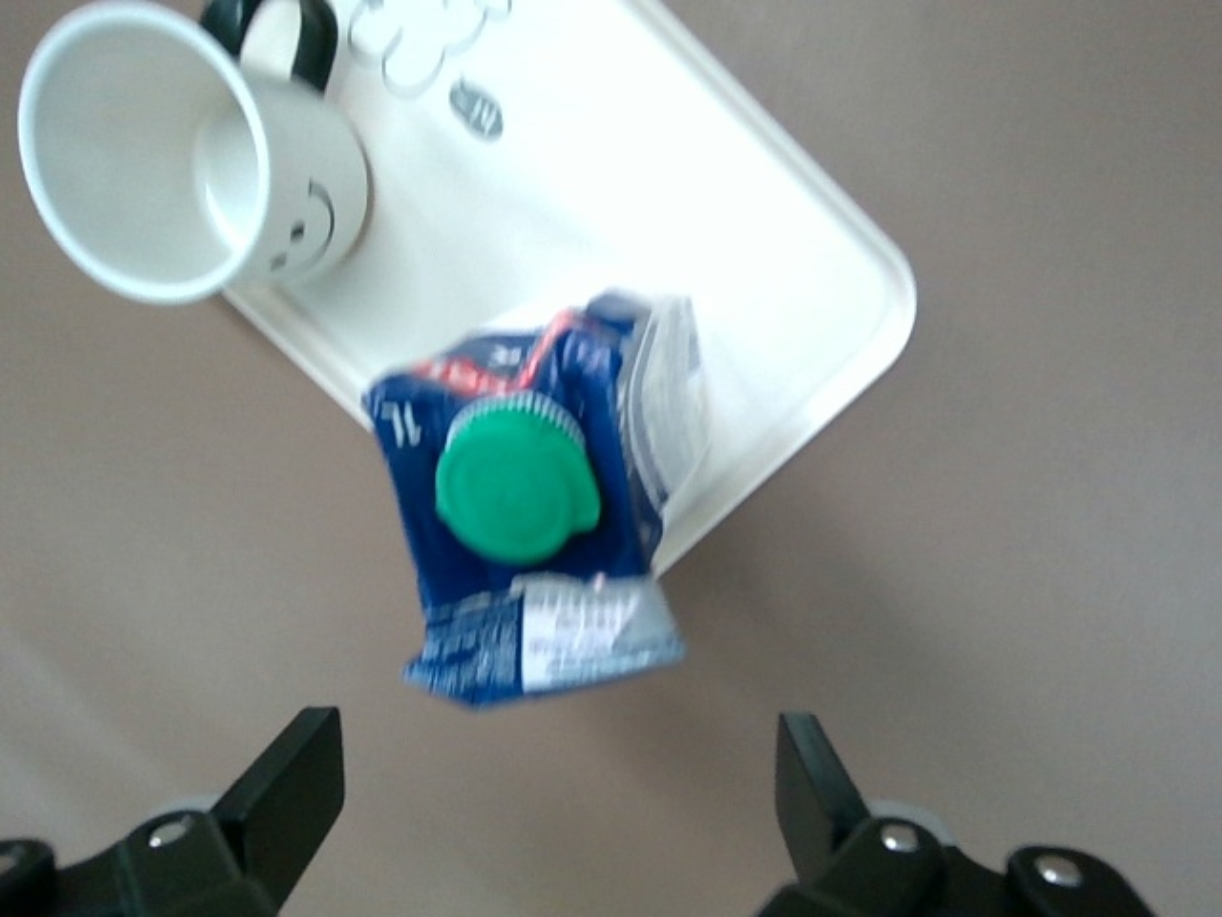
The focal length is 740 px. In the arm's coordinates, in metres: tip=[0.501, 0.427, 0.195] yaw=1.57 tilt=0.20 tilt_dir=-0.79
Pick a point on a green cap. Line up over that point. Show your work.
Green cap: pixel (516, 476)
Where the gripper would land: (646, 483)
Error right in the picture ~ -0.010 m
Error up in the picture ~ 0.057 m
Picture right, in the arm's axes = (cos(yaw), sin(yaw)) = (cos(1.57), sin(1.57)) = (0.001, 1.000)
Picture up, in the arm's axes = (-sin(yaw), cos(yaw)) = (-1.000, 0.001)
Move = error right * picture right + error up * picture up = -0.010 * (0.001, 1.000) + 0.057 * (-1.000, 0.001) = (-0.057, -0.010) m
Goal = tip + move = (0.501, 0.427) + (-0.057, -0.010) = (0.444, 0.417) m
Distance to move = sqrt((-0.057)**2 + (-0.010)**2) = 0.058 m
Lined up before moving (within 0.02 m)? 0.058 >= 0.02, so no
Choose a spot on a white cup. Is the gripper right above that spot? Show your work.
White cup: pixel (188, 176)
Where the gripper would land: (646, 483)
Error right in the picture ~ -0.204 m
Error up in the picture ~ 0.142 m
Picture right, in the arm's axes = (cos(yaw), sin(yaw)) = (cos(1.57), sin(1.57)) = (0.001, 1.000)
Picture up, in the arm's axes = (-sin(yaw), cos(yaw)) = (-1.000, 0.001)
Move = error right * picture right + error up * picture up = -0.204 * (0.001, 1.000) + 0.142 * (-1.000, 0.001) = (-0.142, -0.204) m
Goal = tip + move = (0.501, 0.427) + (-0.142, -0.204) = (0.359, 0.223) m
Distance to move = sqrt((-0.142)**2 + (-0.204)**2) = 0.249 m
Lined up (within 0.02 m)? 0.249 >= 0.02, so no
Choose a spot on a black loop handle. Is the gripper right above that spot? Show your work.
Black loop handle: pixel (319, 52)
Where the gripper would land: (646, 483)
Error right in the picture ~ -0.132 m
Error up in the picture ~ 0.187 m
Picture right, in the arm's axes = (cos(yaw), sin(yaw)) = (cos(1.57), sin(1.57)) = (0.001, 1.000)
Picture up, in the arm's axes = (-sin(yaw), cos(yaw)) = (-1.000, 0.001)
Move = error right * picture right + error up * picture up = -0.132 * (0.001, 1.000) + 0.187 * (-1.000, 0.001) = (-0.187, -0.132) m
Goal = tip + move = (0.501, 0.427) + (-0.187, -0.132) = (0.314, 0.295) m
Distance to move = sqrt((-0.187)**2 + (-0.132)**2) = 0.229 m
Lined up (within 0.02 m)? 0.229 >= 0.02, so no
